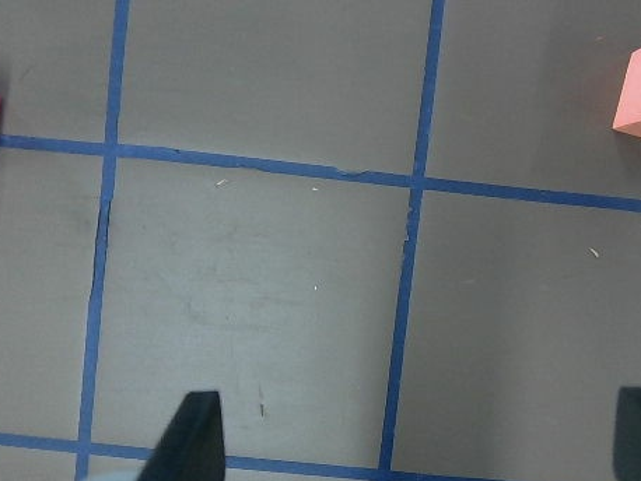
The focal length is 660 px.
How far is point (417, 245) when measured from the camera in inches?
20.18

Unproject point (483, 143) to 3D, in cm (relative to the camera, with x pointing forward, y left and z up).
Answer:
(50.7, -12.8, 7.6)

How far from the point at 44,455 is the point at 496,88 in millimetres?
459

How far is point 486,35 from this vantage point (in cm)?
50.3

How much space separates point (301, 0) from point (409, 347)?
11.16 inches

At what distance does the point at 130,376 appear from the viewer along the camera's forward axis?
0.528 metres

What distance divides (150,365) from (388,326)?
19.0 centimetres

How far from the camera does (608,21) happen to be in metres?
0.498

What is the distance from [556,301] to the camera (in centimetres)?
51.0

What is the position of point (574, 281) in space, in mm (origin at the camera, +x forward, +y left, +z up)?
(508, -202, -33)

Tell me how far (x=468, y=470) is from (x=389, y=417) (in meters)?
0.077

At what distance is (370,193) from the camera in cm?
51.2

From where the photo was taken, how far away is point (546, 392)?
513mm

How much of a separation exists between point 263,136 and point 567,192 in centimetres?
24.3

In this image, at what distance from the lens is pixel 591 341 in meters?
0.510

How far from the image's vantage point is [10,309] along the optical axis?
529mm

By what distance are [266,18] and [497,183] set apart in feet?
0.723

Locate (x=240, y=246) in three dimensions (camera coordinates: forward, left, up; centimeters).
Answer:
(51.9, 6.3, -0.5)
